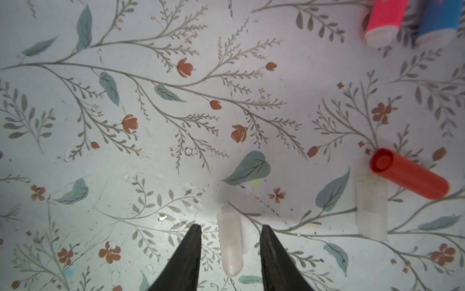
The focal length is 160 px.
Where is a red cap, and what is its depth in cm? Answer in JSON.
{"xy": [410, 176], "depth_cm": 9.9}
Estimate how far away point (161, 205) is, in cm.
12.0
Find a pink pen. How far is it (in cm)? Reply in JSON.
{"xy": [382, 22], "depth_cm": 9.4}
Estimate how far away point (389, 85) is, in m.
0.11
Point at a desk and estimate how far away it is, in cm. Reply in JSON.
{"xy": [151, 164], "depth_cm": 11.7}
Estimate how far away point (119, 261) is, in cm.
12.4
